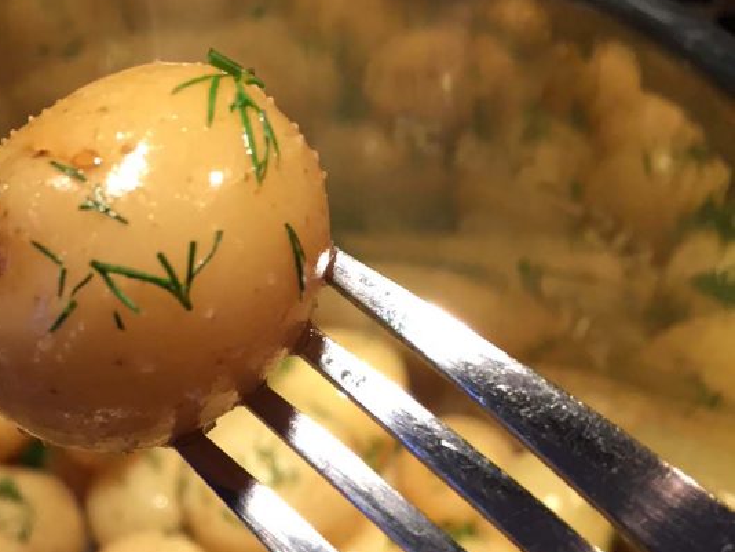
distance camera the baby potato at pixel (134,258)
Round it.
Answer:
Estimated at 17 cm.
